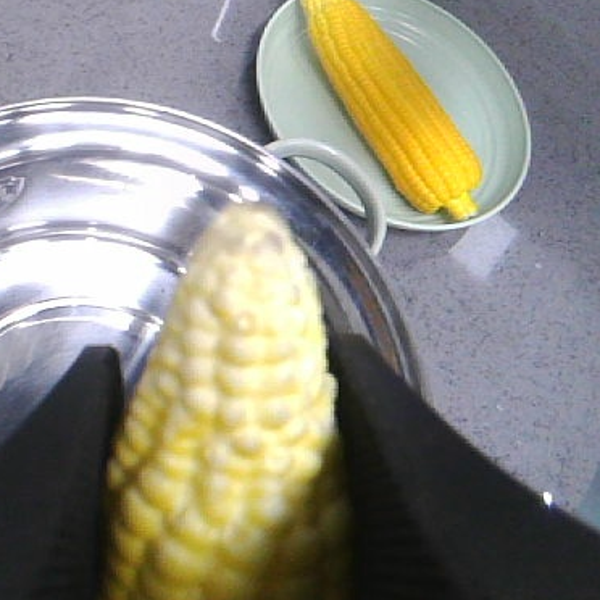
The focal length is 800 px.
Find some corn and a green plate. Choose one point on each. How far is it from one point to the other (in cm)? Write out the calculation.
Corn: at (434, 166), depth ≈ 48.3 cm
Green plate: at (470, 81), depth ≈ 56.9 cm
Gap in the image plane ≈ 7.9 cm
Depth gap = 56.9 − 48.3 = 8.6 cm
Total distance = √(gap in the image plane² + depth gap²) = √(7.9² + 8.6²) = 11.7 cm
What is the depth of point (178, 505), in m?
0.075
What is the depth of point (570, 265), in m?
0.534
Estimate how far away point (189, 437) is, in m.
0.088
